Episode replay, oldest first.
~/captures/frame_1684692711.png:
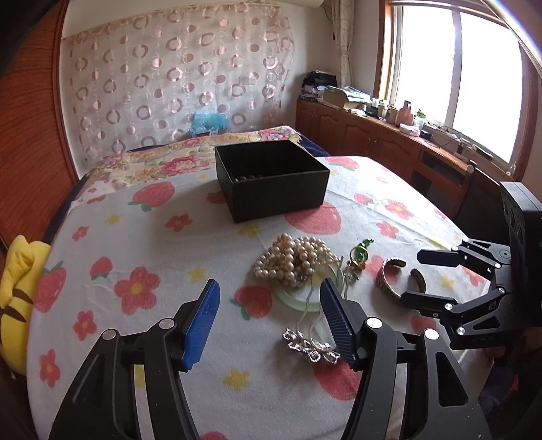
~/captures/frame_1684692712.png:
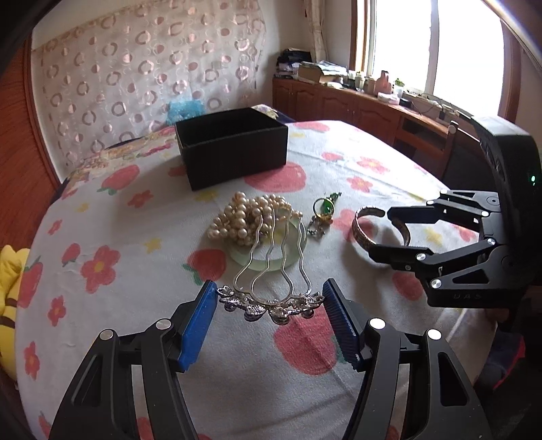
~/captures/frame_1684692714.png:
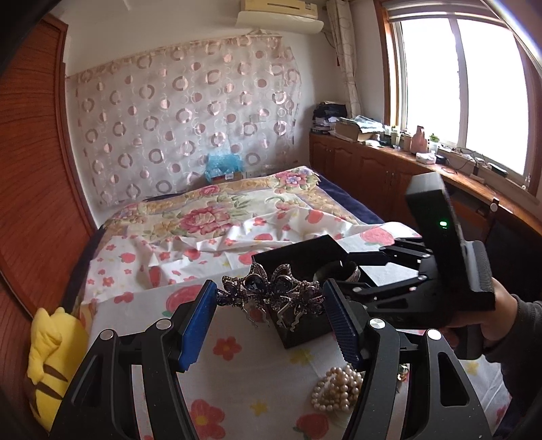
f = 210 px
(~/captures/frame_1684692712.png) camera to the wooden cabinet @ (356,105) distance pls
The distance from the camera to the wooden cabinet @ (356,105) is 120.7 cm.
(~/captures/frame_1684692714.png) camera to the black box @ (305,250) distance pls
The range from the camera to the black box @ (305,250) is 31.5 cm.
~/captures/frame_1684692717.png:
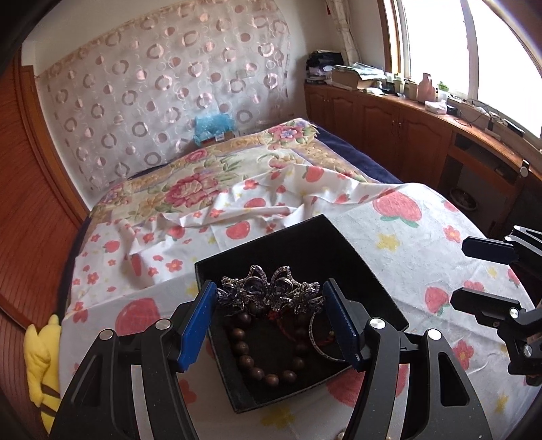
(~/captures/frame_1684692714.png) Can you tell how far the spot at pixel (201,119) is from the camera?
The camera is separated from the spot at pixel (201,119) by 167.1 cm.
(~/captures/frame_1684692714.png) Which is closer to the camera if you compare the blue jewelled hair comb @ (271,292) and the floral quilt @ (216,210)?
The nearer to the camera, of the blue jewelled hair comb @ (271,292) and the floral quilt @ (216,210), is the blue jewelled hair comb.
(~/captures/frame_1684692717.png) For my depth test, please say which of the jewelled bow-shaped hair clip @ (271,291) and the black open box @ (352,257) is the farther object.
Looking at the jewelled bow-shaped hair clip @ (271,291) and the black open box @ (352,257), the one further back is the black open box.
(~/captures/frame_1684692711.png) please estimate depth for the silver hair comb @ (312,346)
The camera is separated from the silver hair comb @ (312,346) by 14.2 cm.
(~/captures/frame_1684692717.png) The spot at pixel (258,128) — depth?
The distance from the camera to the spot at pixel (258,128) comes out to 184.1 cm.
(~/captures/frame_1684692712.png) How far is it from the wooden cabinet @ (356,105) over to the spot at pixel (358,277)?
Taking depth into account, the wooden cabinet @ (356,105) and the spot at pixel (358,277) are 150.6 cm apart.
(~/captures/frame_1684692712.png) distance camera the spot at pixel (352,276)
The spot at pixel (352,276) is at a depth of 15.6 cm.
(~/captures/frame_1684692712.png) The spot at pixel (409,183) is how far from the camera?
The z-distance from the camera to the spot at pixel (409,183) is 25.9 cm.
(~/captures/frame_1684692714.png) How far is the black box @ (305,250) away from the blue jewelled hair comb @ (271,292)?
The Euclidean distance from the black box @ (305,250) to the blue jewelled hair comb @ (271,292) measures 20.5 cm.
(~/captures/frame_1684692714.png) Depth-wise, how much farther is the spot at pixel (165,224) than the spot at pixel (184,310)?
Compared with the spot at pixel (184,310), the spot at pixel (165,224) is farther from the lens by 95.1 cm.
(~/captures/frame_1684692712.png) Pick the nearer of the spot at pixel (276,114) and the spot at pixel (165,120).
Of the spot at pixel (276,114) and the spot at pixel (165,120), the one in front from the camera's view is the spot at pixel (276,114).
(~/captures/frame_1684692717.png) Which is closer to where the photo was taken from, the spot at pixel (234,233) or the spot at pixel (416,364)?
The nearer to the camera, of the spot at pixel (234,233) and the spot at pixel (416,364), is the spot at pixel (416,364).
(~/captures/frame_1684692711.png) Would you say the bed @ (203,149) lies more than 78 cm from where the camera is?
Yes.
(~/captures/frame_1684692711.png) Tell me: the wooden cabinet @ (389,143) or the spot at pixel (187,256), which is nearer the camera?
Between the wooden cabinet @ (389,143) and the spot at pixel (187,256), the one closer to the camera is the spot at pixel (187,256).
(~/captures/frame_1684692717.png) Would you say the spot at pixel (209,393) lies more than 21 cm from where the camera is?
No.
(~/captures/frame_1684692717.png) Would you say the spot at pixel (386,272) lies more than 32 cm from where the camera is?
No.
